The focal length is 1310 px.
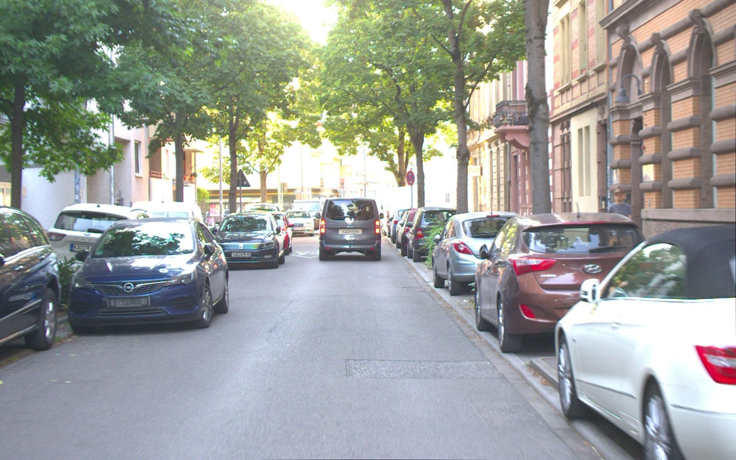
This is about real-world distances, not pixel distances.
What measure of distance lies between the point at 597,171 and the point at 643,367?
98.2 ft

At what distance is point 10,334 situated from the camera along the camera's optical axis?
575 inches

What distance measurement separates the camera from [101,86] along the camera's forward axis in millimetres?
17098

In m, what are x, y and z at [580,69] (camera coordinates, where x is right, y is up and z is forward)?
(6.50, 4.66, 39.63)

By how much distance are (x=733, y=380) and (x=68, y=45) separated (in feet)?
39.9

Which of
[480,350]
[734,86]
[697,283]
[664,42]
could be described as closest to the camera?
[697,283]

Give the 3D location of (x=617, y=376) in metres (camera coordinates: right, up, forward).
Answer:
(1.50, -0.89, 7.81)

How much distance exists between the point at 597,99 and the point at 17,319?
991 inches

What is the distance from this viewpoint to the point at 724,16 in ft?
76.2

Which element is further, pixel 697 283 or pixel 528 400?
pixel 528 400

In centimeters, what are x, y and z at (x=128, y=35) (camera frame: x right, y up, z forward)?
(-349, 278, 1936)

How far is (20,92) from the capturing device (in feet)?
65.3

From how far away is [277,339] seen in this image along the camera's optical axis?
51.0 feet

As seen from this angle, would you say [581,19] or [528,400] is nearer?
[528,400]

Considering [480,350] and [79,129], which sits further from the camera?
[79,129]

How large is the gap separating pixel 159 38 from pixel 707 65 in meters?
10.8

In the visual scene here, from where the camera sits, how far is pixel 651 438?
692cm

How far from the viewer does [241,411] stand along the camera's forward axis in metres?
10.2

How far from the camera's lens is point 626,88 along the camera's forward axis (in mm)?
31825

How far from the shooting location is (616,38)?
34384 mm

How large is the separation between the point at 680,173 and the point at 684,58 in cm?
284

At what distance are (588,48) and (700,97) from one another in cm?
1273

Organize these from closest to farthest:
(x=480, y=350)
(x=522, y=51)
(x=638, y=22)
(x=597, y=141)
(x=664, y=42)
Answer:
1. (x=480, y=350)
2. (x=664, y=42)
3. (x=638, y=22)
4. (x=522, y=51)
5. (x=597, y=141)
